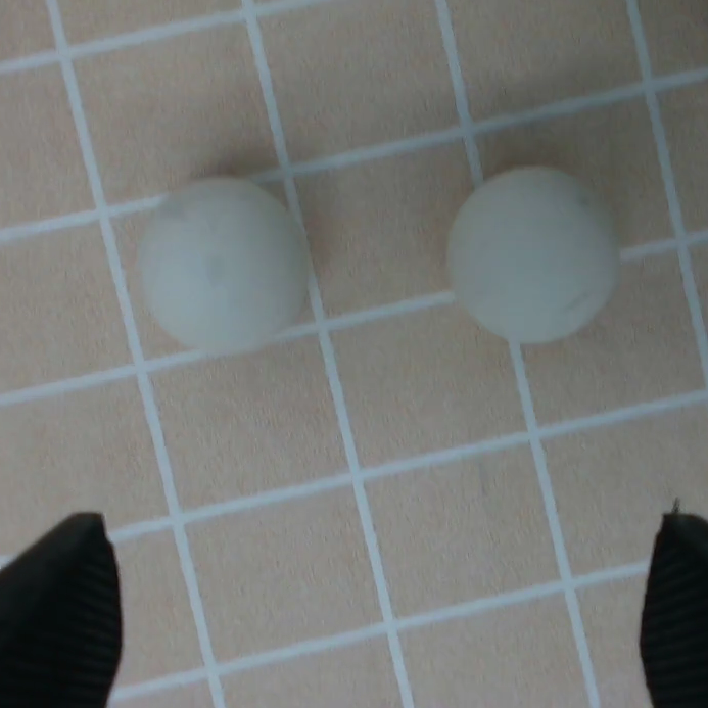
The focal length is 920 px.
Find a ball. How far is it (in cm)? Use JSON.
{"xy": [530, 244], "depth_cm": 19.4}
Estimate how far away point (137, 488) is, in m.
0.23
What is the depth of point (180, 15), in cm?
22.6
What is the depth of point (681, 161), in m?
0.23
